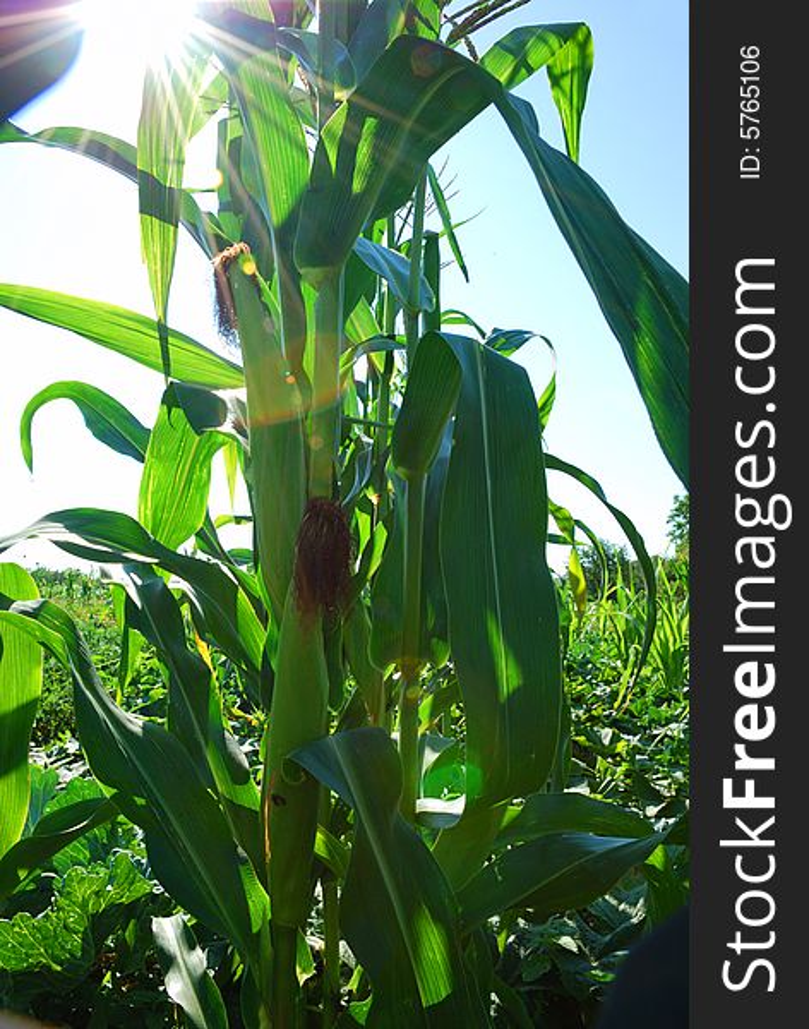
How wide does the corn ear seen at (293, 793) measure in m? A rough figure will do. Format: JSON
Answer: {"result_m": 0.04}
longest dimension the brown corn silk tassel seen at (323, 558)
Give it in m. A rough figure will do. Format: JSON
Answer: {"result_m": 0.09}
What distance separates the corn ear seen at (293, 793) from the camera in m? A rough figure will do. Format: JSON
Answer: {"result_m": 1.08}
